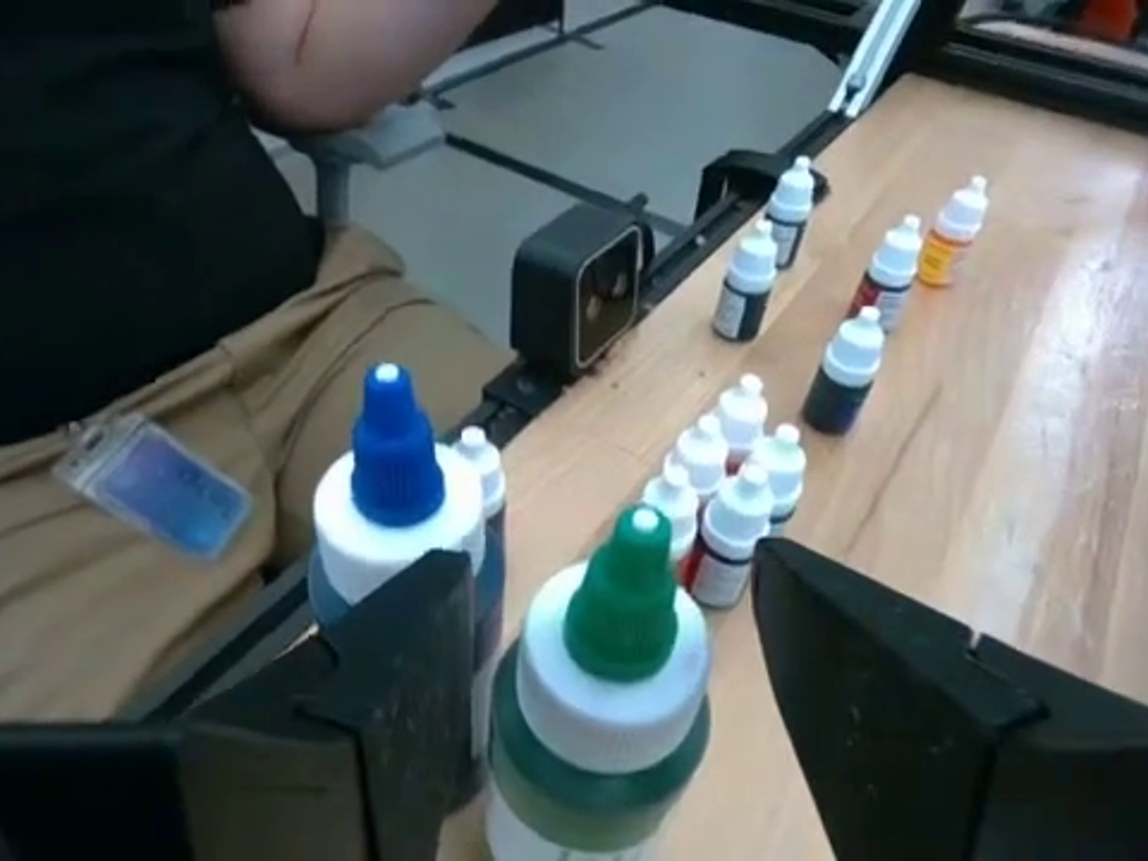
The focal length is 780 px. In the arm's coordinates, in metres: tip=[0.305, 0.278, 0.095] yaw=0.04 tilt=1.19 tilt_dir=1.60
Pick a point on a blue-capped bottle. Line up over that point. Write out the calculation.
Blue-capped bottle: pixel (398, 491)
Going straight down, the gripper lands at: (578, 843)
Gap right in the picture ~ -0.032 m
Gap up in the picture ~ 0.011 m
Picture right, in the arm's axes = (cos(yaw), sin(yaw)) = (cos(0.04), sin(0.04)) = (0.999, 0.040)
Picture up, in the arm's axes = (-sin(yaw), cos(yaw)) = (-0.040, 0.999)
Move = gap right * picture right + gap up * picture up = -0.032 * (0.999, 0.040) + 0.011 * (-0.040, 0.999) = (-0.032, 0.010) m
Goal = tip + move = (0.305, 0.278) + (-0.032, 0.010) = (0.273, 0.288) m
Length of the move = sqrt((-0.032)**2 + 0.010**2) = 0.034 m
Lined up before the move (within 0.02 m)? 0.034 >= 0.02, so no
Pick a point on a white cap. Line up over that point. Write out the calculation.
White cap: pixel (898, 254)
Going straight down, the gripper lands at: (578, 843)
Gap right in the picture ~ 0.130 m
Gap up in the picture ~ 0.203 m
Picture right, in the arm's axes = (cos(yaw), sin(yaw)) = (cos(0.04), sin(0.04)) = (0.999, 0.040)
Picture up, in the arm's axes = (-sin(yaw), cos(yaw)) = (-0.040, 0.999)
Move = gap right * picture right + gap up * picture up = 0.130 * (0.999, 0.040) + 0.203 * (-0.040, 0.999) = (0.122, 0.208) m
Goal = tip + move = (0.305, 0.278) + (0.122, 0.208) = (0.427, 0.486) m
Length of the move = sqrt(0.122**2 + 0.208**2) = 0.241 m
Lined up before the move (within 0.02 m)? 0.241 >= 0.02, so no
